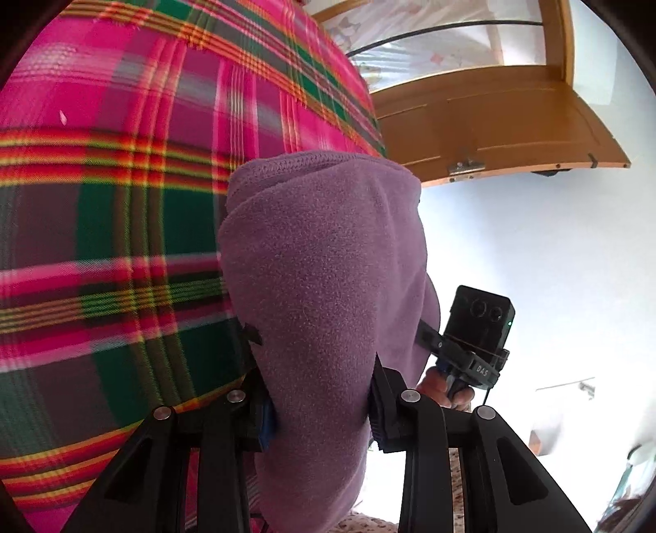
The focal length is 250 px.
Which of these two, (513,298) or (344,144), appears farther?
(513,298)

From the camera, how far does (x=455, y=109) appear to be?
1.06 metres

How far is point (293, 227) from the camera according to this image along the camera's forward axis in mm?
81

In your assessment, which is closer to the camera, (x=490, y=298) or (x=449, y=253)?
(x=490, y=298)

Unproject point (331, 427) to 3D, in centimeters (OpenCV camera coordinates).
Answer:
(0.2, 5.6, 8.3)

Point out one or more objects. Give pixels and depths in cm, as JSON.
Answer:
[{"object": "purple fleece garment", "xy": [323, 262], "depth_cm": 8.4}, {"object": "wooden door", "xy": [492, 115], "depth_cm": 91.6}]

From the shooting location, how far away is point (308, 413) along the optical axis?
0.08m

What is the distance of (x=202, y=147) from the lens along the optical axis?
0.14 metres

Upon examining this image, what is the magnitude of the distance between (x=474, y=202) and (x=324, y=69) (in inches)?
47.25

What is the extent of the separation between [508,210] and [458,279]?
50.3cm

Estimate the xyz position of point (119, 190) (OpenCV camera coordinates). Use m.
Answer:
(-0.107, -0.046, 0.090)

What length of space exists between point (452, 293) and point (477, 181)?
668 mm

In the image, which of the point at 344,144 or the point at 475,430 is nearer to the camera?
the point at 475,430

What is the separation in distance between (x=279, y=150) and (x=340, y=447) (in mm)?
230

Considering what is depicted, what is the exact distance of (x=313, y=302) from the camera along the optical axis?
82 millimetres

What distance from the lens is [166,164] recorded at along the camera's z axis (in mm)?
115

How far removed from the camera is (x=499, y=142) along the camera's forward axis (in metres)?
0.86

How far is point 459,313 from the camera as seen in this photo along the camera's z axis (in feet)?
0.84
